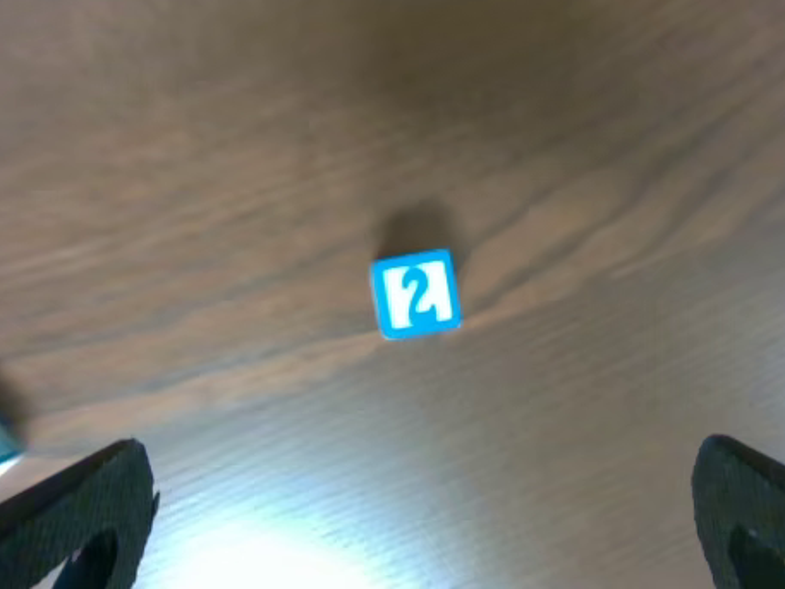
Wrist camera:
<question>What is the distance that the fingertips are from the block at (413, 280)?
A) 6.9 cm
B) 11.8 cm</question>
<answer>B)</answer>
